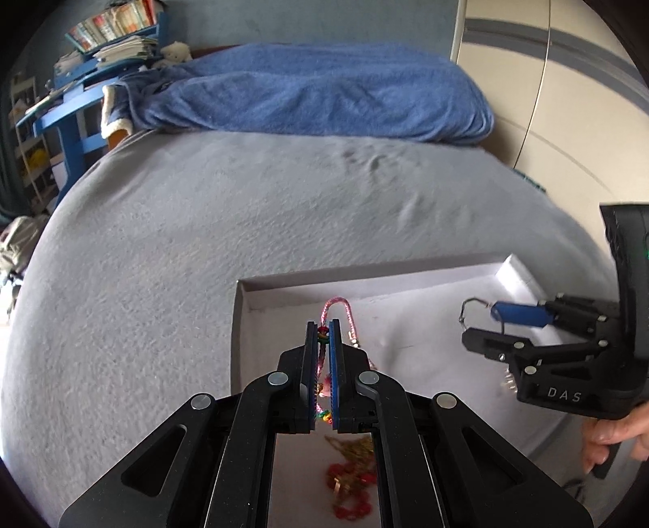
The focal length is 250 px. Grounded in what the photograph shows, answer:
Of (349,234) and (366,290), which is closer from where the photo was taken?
(366,290)

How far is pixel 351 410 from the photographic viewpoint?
0.207ft

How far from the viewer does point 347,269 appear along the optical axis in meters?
0.194

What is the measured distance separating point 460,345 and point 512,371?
8.5 cm

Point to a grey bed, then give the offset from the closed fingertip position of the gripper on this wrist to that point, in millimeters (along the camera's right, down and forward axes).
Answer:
[202, 211], offset (-162, -110, 168)

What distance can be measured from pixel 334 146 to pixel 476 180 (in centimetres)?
36.8

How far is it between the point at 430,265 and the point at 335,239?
113mm

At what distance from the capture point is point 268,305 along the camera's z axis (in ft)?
0.622

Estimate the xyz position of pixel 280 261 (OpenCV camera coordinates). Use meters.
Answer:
(-0.044, -0.007, 0.249)

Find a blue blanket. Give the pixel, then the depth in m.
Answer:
(316, 94), 0.617 m

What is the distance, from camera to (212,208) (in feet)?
0.999

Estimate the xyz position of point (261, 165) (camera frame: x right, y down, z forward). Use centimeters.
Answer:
(-11.4, -18.7, 41.7)

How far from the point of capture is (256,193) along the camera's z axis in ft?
1.113

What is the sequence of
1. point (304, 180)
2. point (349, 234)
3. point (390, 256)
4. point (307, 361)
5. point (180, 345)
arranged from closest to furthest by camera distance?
point (307, 361), point (180, 345), point (390, 256), point (349, 234), point (304, 180)

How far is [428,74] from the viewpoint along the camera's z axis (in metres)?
0.647

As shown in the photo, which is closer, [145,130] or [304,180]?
[304,180]

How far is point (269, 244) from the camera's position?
0.265 m

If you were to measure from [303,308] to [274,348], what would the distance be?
0.042m

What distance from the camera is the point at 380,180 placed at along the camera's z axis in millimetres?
409
